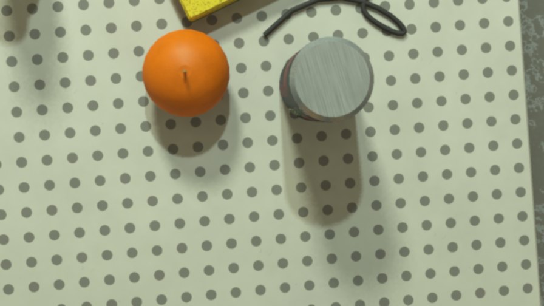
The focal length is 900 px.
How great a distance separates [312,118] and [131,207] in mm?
203

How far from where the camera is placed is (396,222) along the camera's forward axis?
2.696 ft

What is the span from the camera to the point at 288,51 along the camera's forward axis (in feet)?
2.656

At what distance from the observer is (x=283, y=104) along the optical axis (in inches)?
31.94

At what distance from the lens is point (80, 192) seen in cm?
80.4

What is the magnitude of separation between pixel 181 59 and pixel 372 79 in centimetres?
15.9

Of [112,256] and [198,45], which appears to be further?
[112,256]

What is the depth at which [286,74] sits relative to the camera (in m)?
0.727

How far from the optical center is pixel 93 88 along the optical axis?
80.0 cm

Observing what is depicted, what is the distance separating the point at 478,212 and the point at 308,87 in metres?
0.237

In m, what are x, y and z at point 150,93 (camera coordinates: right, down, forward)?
(-0.102, -0.050, 0.756)

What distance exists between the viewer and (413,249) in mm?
824

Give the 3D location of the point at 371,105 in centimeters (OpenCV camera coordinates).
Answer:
(9.0, -4.3, 81.6)

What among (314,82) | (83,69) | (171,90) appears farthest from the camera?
(83,69)

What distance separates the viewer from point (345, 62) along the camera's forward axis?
691 millimetres

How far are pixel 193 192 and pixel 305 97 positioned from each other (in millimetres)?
172

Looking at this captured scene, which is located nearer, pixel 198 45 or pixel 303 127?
pixel 198 45

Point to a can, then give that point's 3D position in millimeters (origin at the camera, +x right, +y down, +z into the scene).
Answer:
(327, 81), at (43, -55, 690)
